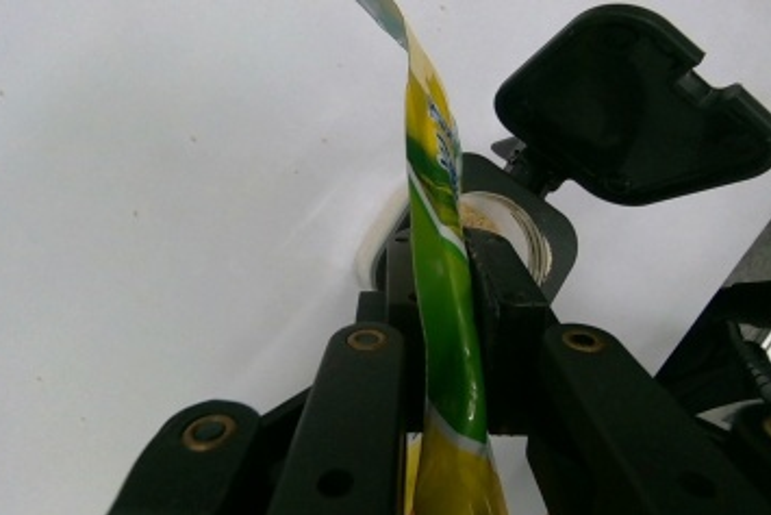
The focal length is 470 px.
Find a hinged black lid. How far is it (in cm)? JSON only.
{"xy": [652, 135], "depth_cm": 15.1}
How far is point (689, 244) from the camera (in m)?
0.312
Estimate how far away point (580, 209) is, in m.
0.294
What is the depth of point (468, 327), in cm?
8.5
